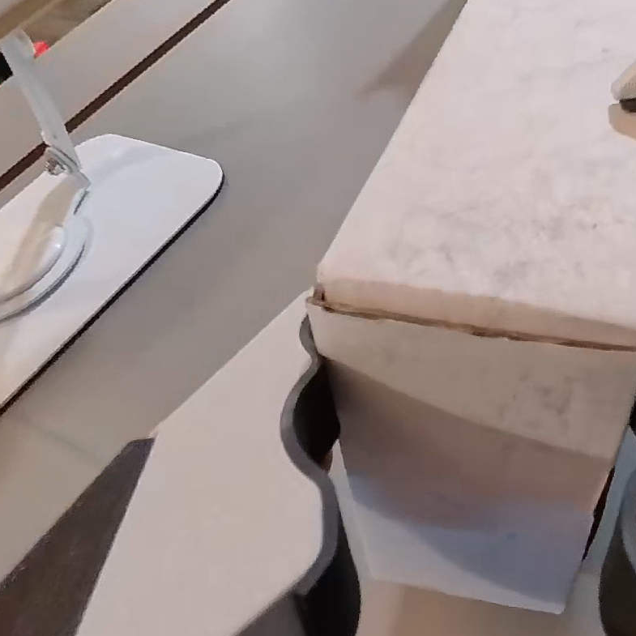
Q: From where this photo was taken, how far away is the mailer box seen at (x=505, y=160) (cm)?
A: 11.1 centimeters
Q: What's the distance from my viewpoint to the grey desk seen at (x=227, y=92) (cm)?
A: 49.6 centimeters
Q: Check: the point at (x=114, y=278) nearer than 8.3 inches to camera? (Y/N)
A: N
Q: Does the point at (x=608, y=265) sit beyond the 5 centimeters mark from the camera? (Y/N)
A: Y
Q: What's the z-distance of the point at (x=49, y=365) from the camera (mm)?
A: 378 millimeters
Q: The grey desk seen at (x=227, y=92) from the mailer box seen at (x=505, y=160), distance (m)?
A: 0.415 meters
